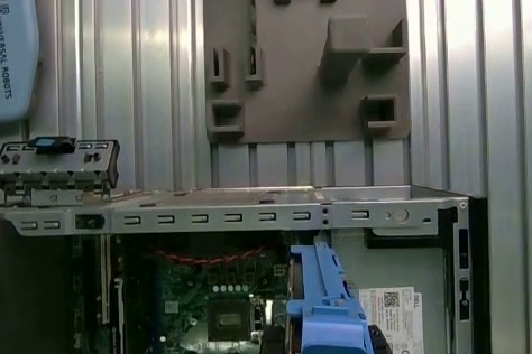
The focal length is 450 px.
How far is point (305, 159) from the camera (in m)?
0.46
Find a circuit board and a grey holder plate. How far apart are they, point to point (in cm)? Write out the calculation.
Circuit board: pixel (180, 306), depth ≈ 44.0 cm
Grey holder plate: pixel (308, 61), depth ≈ 44.9 cm
Gap across the image ≈ 27.7 cm
Depth gap = 44.9 − 44.0 = 0.9 cm
Distance = √(gap across the image² + depth gap²) = √(27.7² + 0.9²) = 27.7 cm
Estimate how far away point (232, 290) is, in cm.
43.3
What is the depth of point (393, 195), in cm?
44.8
